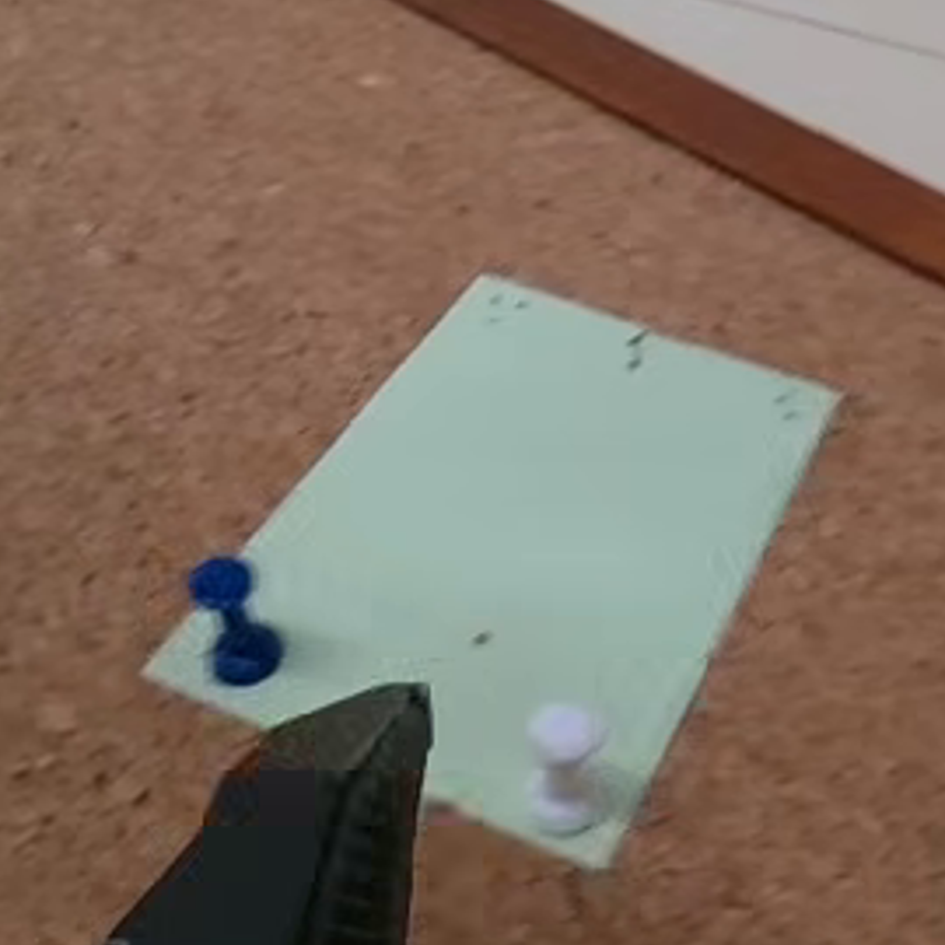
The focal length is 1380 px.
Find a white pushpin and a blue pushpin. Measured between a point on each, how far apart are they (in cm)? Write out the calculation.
White pushpin: pixel (568, 740), depth ≈ 12.2 cm
Blue pushpin: pixel (250, 652), depth ≈ 13.6 cm
Gap in the image plane ≈ 3.2 cm
Depth gap = 13.6 - 12.2 = 1.4 cm
Distance = √(gap in the image plane² + depth gap²) = √(3.2² + 1.4²) = 3.5 cm
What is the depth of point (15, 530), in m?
0.147
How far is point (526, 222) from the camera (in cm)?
19.2
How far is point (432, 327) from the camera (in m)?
0.175
